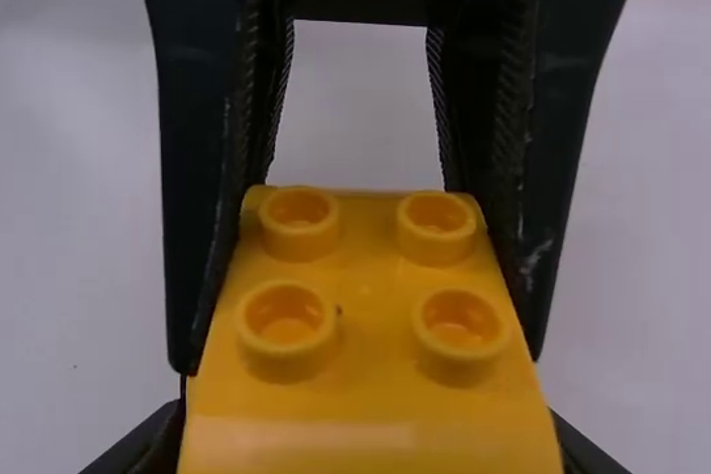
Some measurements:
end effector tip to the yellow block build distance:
2 inches.
